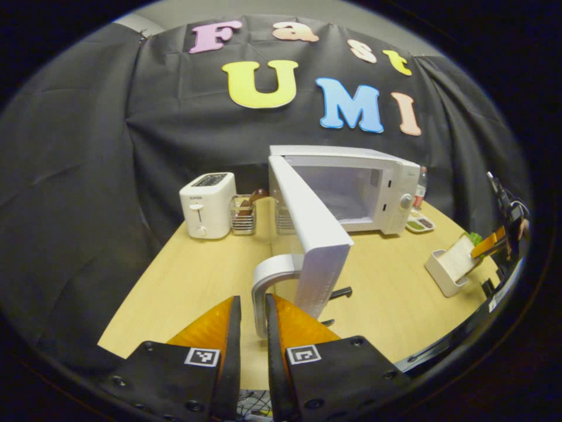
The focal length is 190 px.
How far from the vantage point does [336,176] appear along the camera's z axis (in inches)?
24.78

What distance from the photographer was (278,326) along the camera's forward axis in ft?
0.29

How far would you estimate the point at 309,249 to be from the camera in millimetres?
101

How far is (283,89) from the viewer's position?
66.9 centimetres

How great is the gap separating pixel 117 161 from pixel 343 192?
93.2 centimetres

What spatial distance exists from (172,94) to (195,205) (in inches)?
24.91

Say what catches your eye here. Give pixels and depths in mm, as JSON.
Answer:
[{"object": "door handle", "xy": [264, 287], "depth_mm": 129}]

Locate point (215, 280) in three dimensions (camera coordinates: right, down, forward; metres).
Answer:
(-0.139, 0.175, 0.369)

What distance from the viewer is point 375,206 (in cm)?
54.8

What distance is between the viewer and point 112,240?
1.684 ft

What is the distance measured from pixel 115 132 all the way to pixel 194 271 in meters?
0.75

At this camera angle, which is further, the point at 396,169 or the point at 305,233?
the point at 396,169

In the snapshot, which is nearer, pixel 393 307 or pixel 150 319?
pixel 150 319

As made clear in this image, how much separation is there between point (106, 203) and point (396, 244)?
1067 mm

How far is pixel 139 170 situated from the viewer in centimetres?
68.2

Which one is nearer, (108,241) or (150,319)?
(150,319)

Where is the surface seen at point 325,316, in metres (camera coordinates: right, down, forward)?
(0.093, 0.218, 0.292)

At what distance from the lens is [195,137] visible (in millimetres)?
685
